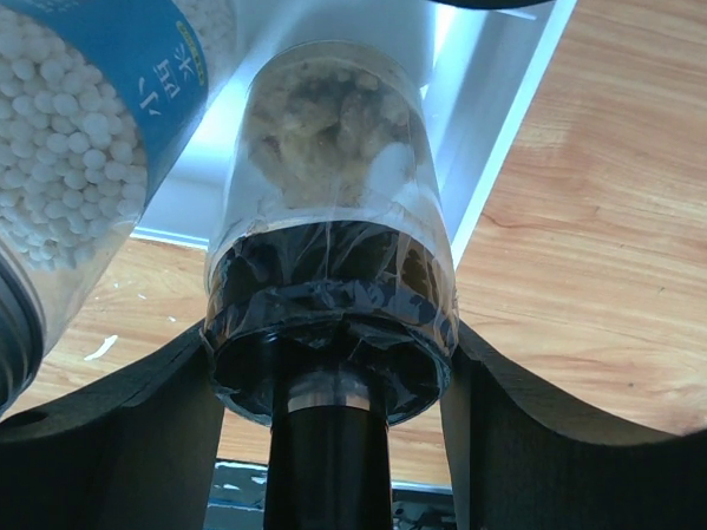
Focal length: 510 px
the black-capped jar near (x=332, y=189) depth from viewpoint: 11 centimetres
the spot at (x=145, y=224) depth estimate: 20 centimetres
farther one between the spot at (x=339, y=275) and the spot at (x=548, y=204): the spot at (x=548, y=204)
nearer the camera, the spot at (x=306, y=457) or the spot at (x=554, y=124): the spot at (x=306, y=457)
depth at the spot at (x=374, y=256): 10 centimetres
the spot at (x=123, y=420) range from camera: 8 centimetres
